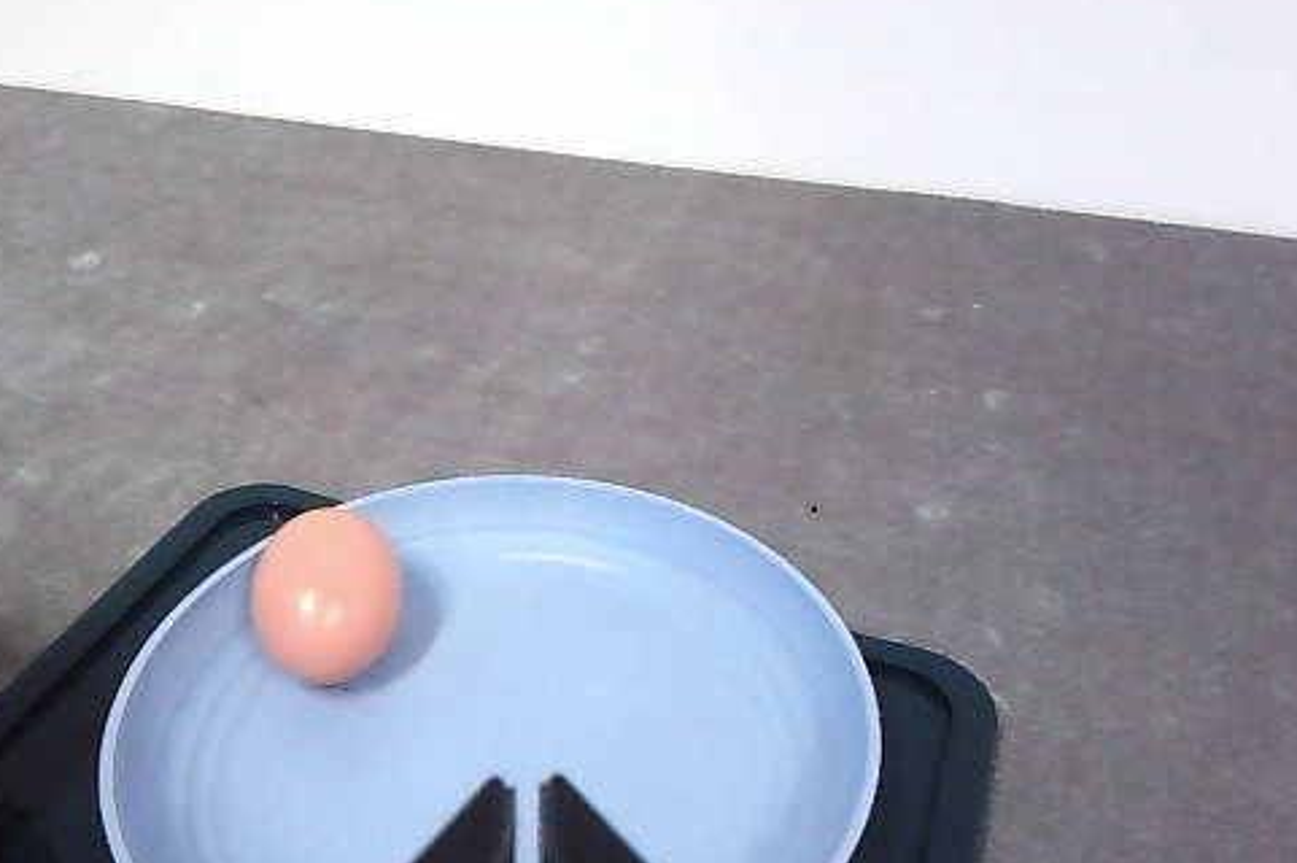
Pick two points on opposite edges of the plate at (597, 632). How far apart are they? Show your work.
Physical size: about 19.1 cm
Edges: (122, 690), (866, 816)
Size in pixels = sqrt((866 - 122)^2 + (816 - 690)^2) = 755 px
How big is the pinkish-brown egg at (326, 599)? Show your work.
Physical size: about 5.0 cm
Edges: (326, 511), (326, 683)
Size in pixels = 683 - 511 = 172 px
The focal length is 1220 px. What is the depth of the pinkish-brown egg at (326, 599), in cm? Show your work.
Distance from the camera = focal length * physical size / size in pixels = 1220 * 5.0 / 172 = 35.5 cm
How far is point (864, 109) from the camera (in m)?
0.63
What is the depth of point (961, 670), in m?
0.36
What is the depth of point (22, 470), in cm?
45.6
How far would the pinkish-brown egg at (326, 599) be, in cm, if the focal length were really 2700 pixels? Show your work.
Distance from the camera = focal length * physical size / size in pixels = 2700 * 5.0 / 172 = 78.5 cm
